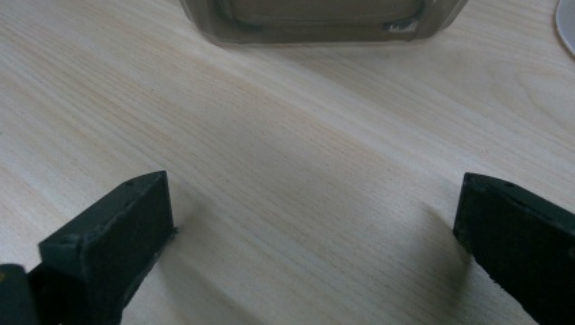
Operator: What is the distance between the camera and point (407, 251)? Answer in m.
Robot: around 0.09 metres
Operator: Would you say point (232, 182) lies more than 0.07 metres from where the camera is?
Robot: yes
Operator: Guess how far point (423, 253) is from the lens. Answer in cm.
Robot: around 9 centimetres
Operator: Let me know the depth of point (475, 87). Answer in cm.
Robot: around 13 centimetres
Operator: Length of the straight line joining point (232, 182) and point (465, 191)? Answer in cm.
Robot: around 7 centimetres
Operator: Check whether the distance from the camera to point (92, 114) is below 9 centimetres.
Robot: no
